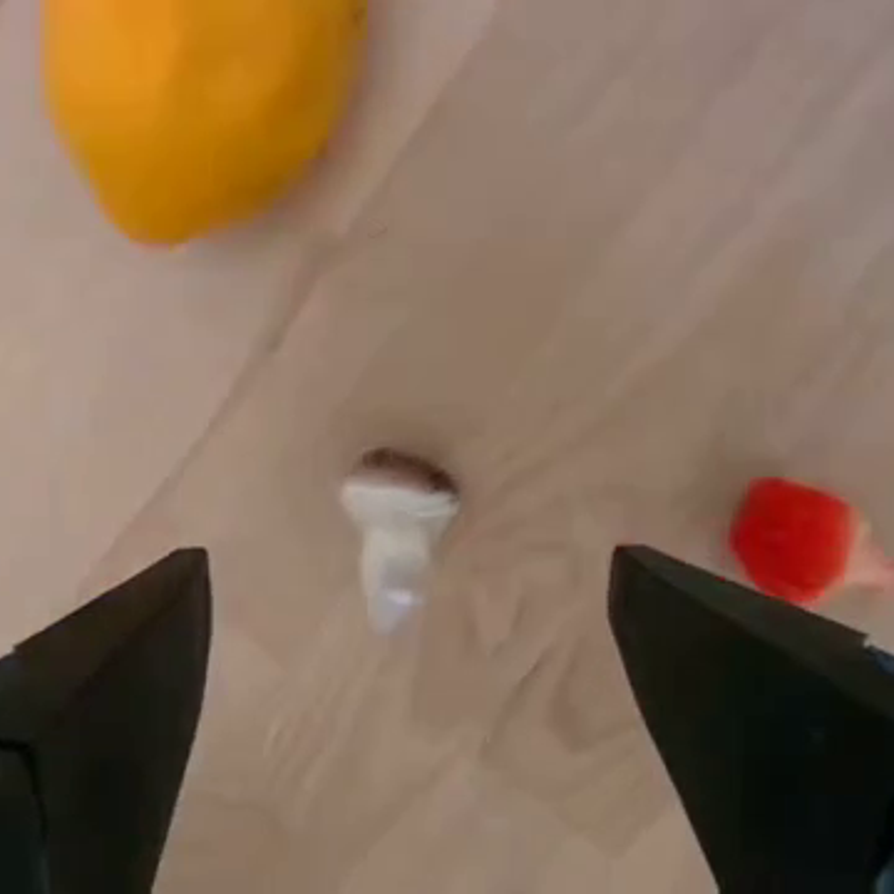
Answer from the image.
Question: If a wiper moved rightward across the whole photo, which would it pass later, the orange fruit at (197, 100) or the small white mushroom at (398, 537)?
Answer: The small white mushroom

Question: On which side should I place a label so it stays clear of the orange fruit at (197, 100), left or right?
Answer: Right

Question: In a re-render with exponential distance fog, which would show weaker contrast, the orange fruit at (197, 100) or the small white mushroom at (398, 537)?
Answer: The small white mushroom

